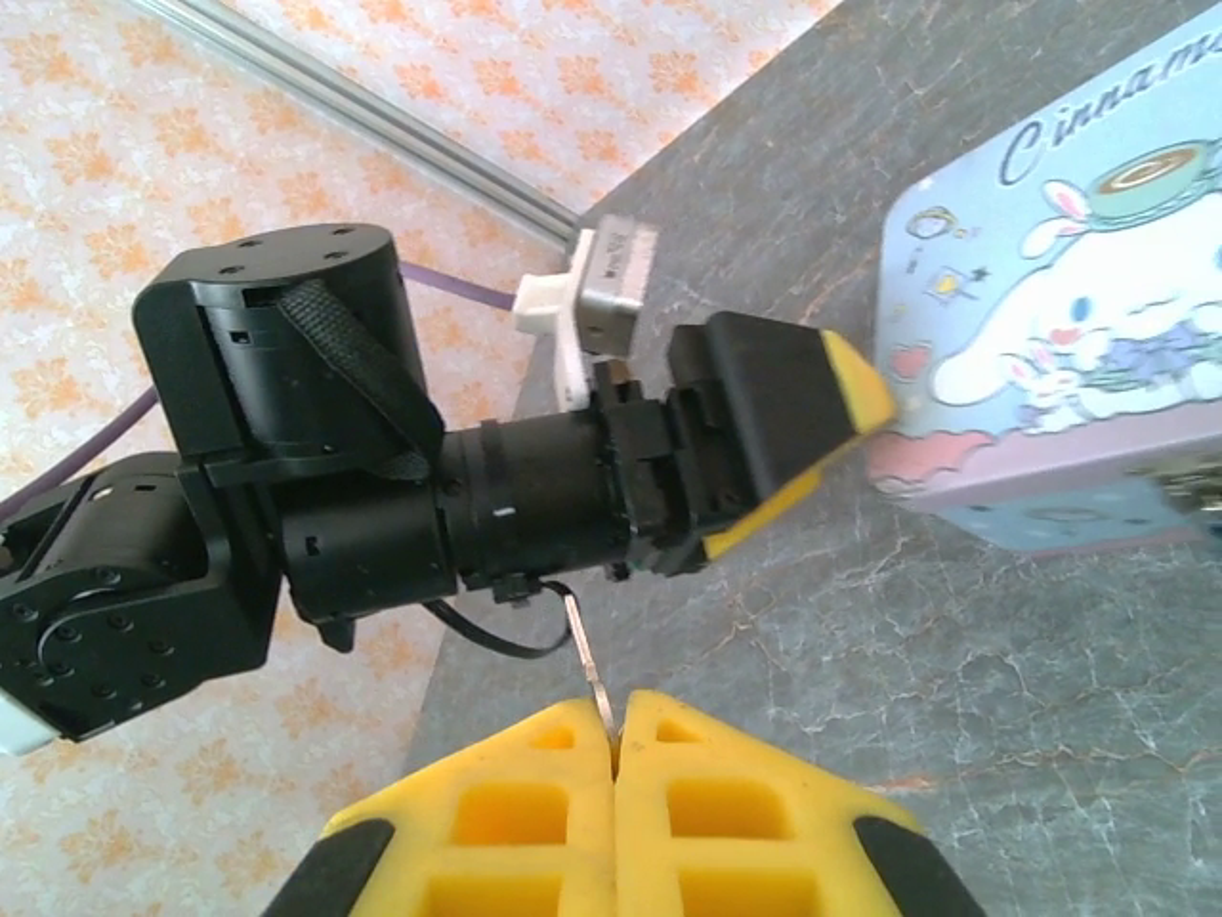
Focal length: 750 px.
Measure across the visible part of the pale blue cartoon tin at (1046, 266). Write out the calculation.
Actual size: about 14.5 cm
Endpoints: (1046, 107), (1046, 551)
Size in the image = 551 - 107 = 444 px
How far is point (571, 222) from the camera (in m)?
0.929
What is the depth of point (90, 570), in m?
0.204
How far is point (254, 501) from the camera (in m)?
0.229
